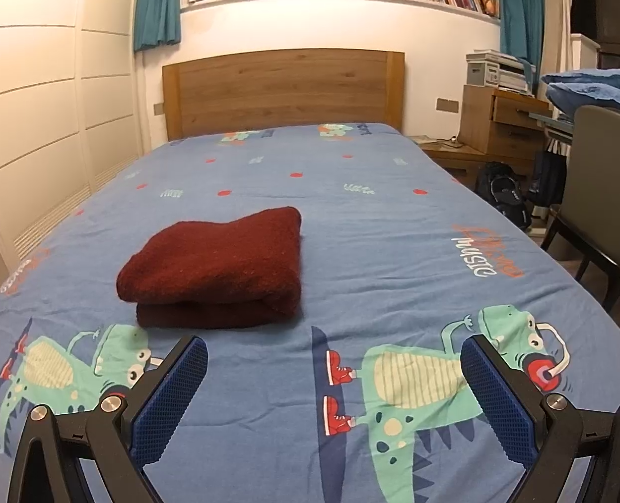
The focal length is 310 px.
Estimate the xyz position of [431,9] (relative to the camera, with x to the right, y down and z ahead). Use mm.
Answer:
(783, -1658, 1446)

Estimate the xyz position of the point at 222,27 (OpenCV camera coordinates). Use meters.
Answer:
(-0.635, -1.517, 1.585)

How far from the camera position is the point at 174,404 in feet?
0.26

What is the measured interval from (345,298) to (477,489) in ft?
1.10

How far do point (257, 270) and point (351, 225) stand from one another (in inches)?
12.61

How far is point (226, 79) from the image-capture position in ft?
5.58

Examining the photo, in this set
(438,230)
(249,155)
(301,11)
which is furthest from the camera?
(301,11)

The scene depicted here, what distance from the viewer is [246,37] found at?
1.63 meters

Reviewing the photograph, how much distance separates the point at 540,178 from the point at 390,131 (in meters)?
0.97

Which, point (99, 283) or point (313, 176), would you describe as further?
point (313, 176)

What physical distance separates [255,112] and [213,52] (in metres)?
0.57

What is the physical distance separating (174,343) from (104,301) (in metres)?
0.20

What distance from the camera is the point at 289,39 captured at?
1.64 meters

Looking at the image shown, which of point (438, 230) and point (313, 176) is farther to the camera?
point (313, 176)

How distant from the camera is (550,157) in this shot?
127.8 centimetres

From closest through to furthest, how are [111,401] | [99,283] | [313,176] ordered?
[111,401]
[99,283]
[313,176]

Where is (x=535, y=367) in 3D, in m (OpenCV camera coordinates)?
(0.312, 0.167, 0.314)

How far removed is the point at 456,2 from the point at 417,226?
6.492 feet

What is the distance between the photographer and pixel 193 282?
0.39 m

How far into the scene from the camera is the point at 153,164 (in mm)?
1249

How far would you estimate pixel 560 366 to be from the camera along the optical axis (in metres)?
0.30

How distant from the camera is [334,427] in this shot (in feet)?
0.96

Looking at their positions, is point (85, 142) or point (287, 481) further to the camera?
point (85, 142)
